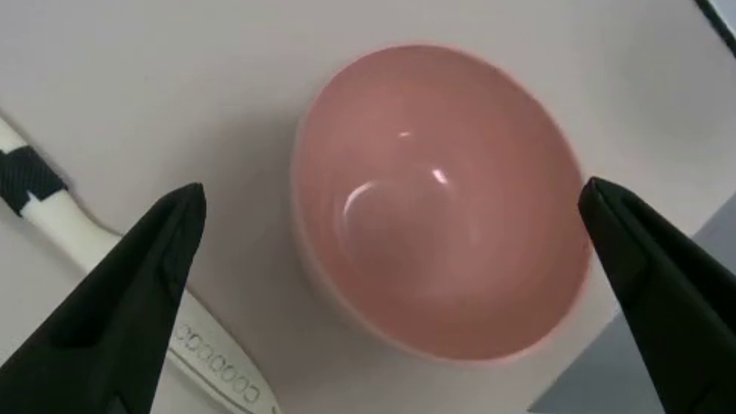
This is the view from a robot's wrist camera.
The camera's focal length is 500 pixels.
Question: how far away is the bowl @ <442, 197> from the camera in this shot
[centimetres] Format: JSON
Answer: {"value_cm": 29.1}

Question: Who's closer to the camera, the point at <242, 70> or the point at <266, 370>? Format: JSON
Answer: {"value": "point at <266, 370>"}

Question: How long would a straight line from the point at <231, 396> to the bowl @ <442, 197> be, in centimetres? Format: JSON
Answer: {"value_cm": 15.6}

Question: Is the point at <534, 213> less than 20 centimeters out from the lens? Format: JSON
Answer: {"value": false}

